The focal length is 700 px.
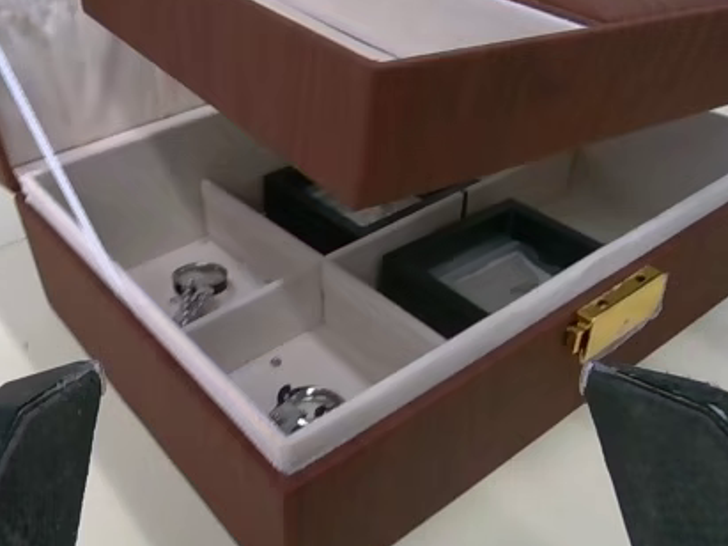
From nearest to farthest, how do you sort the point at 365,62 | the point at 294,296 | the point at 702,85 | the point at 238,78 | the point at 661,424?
1. the point at 661,424
2. the point at 365,62
3. the point at 238,78
4. the point at 702,85
5. the point at 294,296

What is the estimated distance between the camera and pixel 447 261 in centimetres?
27.3

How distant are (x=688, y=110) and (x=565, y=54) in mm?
61

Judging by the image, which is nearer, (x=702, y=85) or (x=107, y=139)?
(x=702, y=85)

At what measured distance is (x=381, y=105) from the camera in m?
0.126

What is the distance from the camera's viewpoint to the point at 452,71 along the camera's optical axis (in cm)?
13.2

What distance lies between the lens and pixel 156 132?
266mm

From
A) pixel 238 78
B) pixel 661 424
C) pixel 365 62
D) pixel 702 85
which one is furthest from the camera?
pixel 702 85

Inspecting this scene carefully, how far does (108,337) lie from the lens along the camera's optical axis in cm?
20.7

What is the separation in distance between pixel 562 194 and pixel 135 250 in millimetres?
188

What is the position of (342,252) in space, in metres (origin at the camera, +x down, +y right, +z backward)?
(-0.007, -0.008, -0.248)

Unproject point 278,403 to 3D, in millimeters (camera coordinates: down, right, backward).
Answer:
(41, -27, -217)

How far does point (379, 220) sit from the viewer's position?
28.1 cm

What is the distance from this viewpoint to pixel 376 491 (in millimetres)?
164

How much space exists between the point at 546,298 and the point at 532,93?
5.7 centimetres

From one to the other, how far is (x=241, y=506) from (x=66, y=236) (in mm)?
105

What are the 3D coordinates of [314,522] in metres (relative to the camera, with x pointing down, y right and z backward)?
(0.055, -0.011, -0.151)

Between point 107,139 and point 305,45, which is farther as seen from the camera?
point 107,139

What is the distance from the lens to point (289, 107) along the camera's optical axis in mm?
146

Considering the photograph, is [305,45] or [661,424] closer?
[661,424]

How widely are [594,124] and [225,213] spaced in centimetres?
15.5

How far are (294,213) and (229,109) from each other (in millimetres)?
132

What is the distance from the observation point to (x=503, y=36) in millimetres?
168
